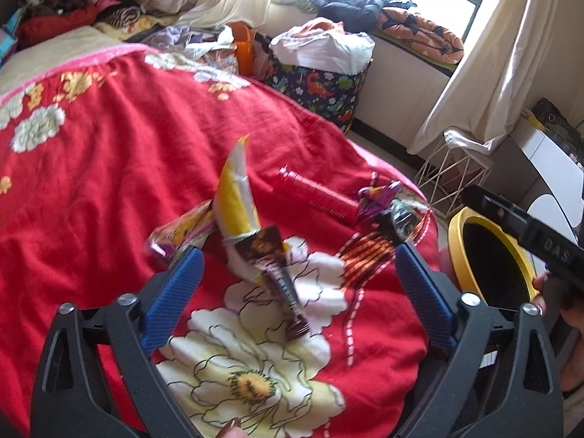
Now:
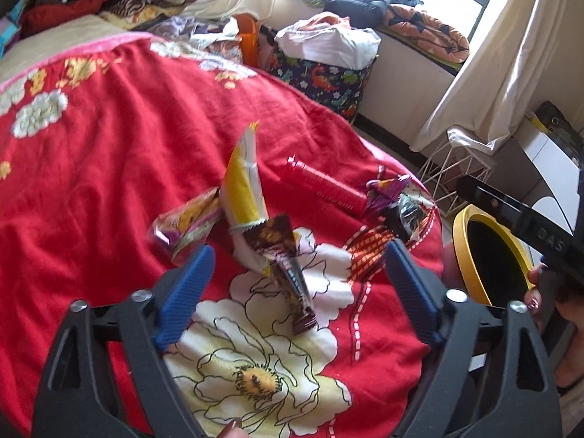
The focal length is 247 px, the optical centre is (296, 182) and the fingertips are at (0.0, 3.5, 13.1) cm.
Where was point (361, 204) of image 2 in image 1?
[353, 212]
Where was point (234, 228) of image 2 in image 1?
[226, 240]
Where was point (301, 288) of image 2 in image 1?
[292, 296]
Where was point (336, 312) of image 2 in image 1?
[328, 318]
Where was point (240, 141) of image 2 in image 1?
[230, 155]
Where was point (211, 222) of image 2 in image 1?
[205, 233]
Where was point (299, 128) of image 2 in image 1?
[292, 137]
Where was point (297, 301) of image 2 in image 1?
[289, 309]
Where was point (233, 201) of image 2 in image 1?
[225, 214]
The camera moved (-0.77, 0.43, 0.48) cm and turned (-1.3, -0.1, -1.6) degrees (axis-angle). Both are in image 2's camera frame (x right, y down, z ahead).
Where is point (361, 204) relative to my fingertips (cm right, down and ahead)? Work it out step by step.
In image 1: (353, 212)
Lens distortion: small
Without the rotation = (353, 212) rotated by (1.3, 0.1, 1.6) degrees = (353, 208)
Parallax in x = 353 - 361 = -8 px, too small to triangulate
Estimated depth ~ 24.4 cm
Right of the camera ~ 6.6 cm
Down from the camera ~ 2.2 cm
From the fingertips = (right, down, depth) - fingertips = (6.6, 2.2, 24.4) - (0.0, 3.5, 13.1) = (6.6, -1.3, 11.3) cm
Between the fingers? no
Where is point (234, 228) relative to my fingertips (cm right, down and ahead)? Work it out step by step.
In image 1: (226, 240)
Lens distortion: small
Without the rotation = (226, 240) rotated by (1.3, 0.1, 1.6) degrees = (225, 232)
Parallax in x = 225 - 234 = -9 px, too small to triangulate
Estimated depth ~ 16.7 cm
Right of the camera = (x - centre x) * depth / focal length = (234 - 296) * 16.7 / 247 = -4.2 cm
Down from the camera = (y - centre y) * depth / focal length = (228 - 182) * 16.7 / 247 = 3.1 cm
From the fingertips = (right, down, depth) - fingertips = (-4.2, 3.1, 16.7) - (0.0, 3.5, 13.1) = (-4.2, -0.4, 3.6) cm
Between the fingers? no
